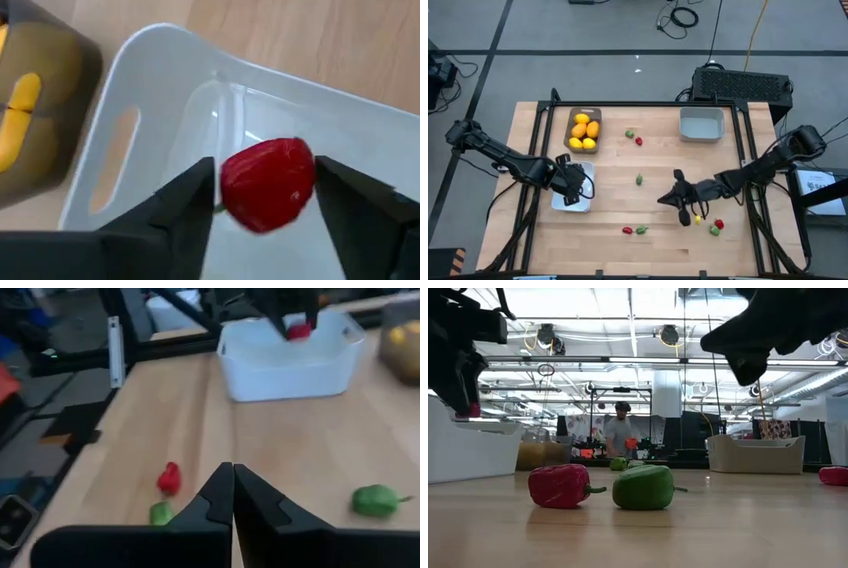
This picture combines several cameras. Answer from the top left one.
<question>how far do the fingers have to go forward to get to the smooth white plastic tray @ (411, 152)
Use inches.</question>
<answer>2.6 inches.</answer>
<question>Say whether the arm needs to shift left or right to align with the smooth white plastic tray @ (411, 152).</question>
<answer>Right.</answer>
